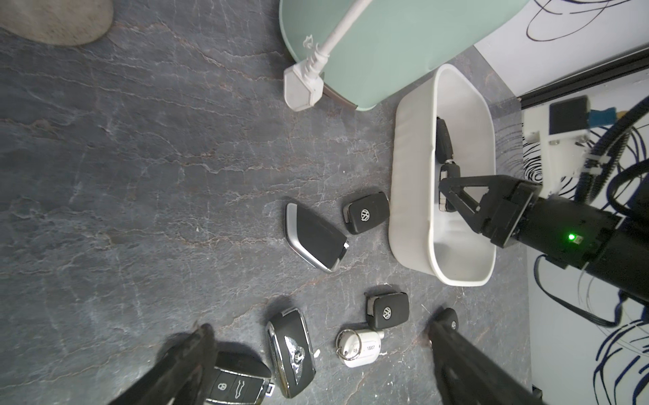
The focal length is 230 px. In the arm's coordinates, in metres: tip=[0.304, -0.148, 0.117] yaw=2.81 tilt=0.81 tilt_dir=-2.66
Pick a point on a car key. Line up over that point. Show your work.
Car key: pixel (242, 384)
Spot straight below the gripper: (242, 281)
Offset right in the picture ≈ -0.005 m
Offset up in the picture ≈ -0.063 m
Picture right, in the arm's axes = (cos(yaw), sin(yaw)) = (cos(2.81), sin(2.81)) = (-0.946, 0.326)
Picture up, in the arm's axes = (-sin(yaw), cos(yaw)) = (-0.326, -0.946)
Move = offset right × picture right + offset up × picture up = -0.005 × (-0.946, 0.326) + (-0.063) × (-0.326, -0.946) = (0.025, 0.058) m
New position = tip + move = (0.304, -0.148) + (0.025, 0.058) = (0.329, -0.090) m
Distance to move = √(0.025² + 0.058²) = 0.063 m
Lined up before moving (within 0.02 m)? 0.063 ≥ 0.02, so no
